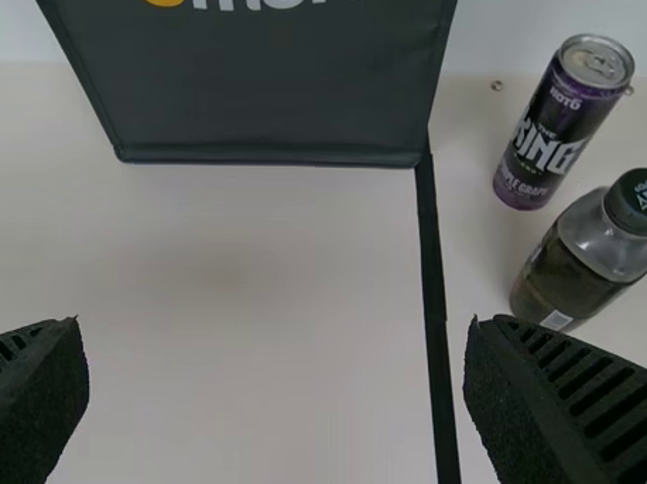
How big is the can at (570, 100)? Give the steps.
Actual span: about 15.4 cm
Endpoints: (501, 198), (613, 40)
Apparent span = sqrt((613 - 501)^2 + (198 - 40)^2) = 194 px
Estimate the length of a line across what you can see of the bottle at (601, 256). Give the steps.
Actual span: about 6.3 cm
Endpoints: (563, 213), (628, 286)
Apparent span = sqrt((628 - 563)^2 + (286 - 213)^2) = 98 px
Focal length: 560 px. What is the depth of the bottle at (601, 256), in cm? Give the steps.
Depth = focal length * actual span / apparent span = 560 * 6.3 / 98 = 36.0 cm
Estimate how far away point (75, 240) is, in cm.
49.8
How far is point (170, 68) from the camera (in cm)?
42.3
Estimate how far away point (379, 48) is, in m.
0.41
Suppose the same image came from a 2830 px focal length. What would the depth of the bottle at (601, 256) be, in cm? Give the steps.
Depth = focal length * actual span / apparent span = 2830 * 6.3 / 98 = 181.9 cm
